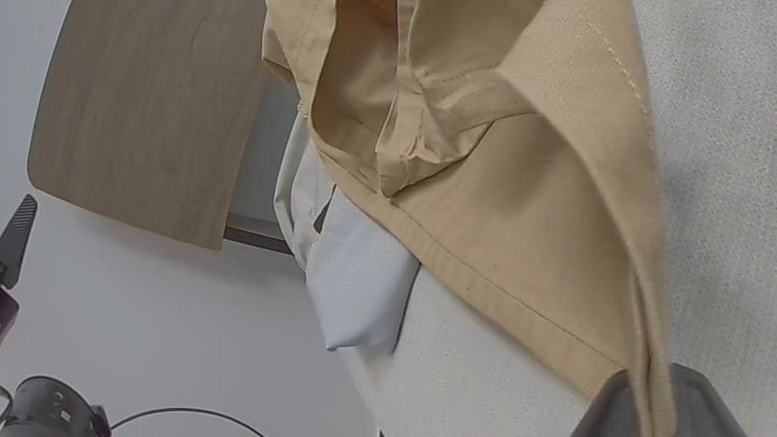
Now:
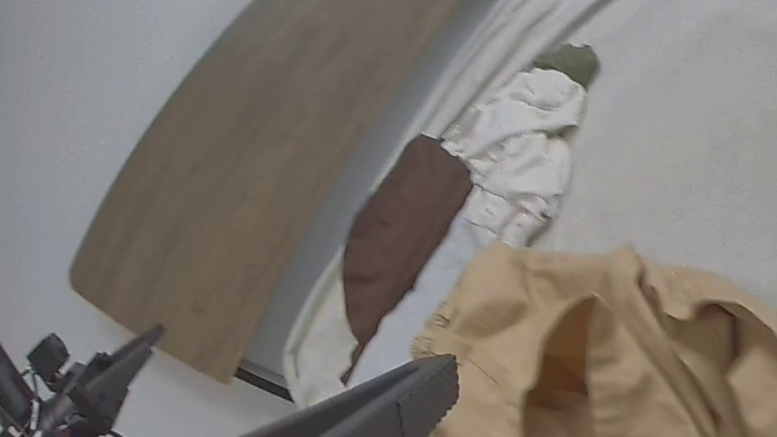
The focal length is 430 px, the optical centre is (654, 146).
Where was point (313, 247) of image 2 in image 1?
hidden
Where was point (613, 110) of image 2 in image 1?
out of view
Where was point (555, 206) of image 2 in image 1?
out of view
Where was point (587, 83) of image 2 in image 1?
out of view
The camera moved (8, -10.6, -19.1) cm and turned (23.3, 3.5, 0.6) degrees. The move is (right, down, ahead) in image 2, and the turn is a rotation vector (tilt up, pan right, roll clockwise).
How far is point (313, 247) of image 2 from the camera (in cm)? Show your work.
In image 1: hidden, so can't triangulate
Estimated depth ~ 77.6 cm
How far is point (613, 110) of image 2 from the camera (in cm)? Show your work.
In image 1: out of view, so can't triangulate
Estimated depth ~ 49.5 cm
